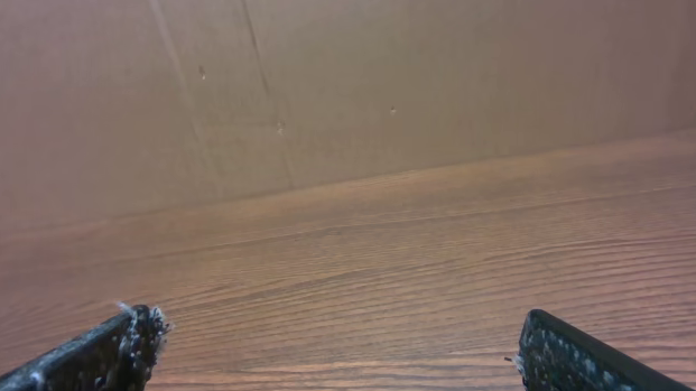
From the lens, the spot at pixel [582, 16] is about 52cm away.
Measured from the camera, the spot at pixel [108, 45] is 58cm away.
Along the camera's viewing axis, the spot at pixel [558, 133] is 60cm out.
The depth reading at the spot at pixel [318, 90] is 59cm.
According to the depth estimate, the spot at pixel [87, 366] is 7cm from the camera.
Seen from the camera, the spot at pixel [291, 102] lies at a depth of 60cm.
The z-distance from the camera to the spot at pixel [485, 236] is 43cm.
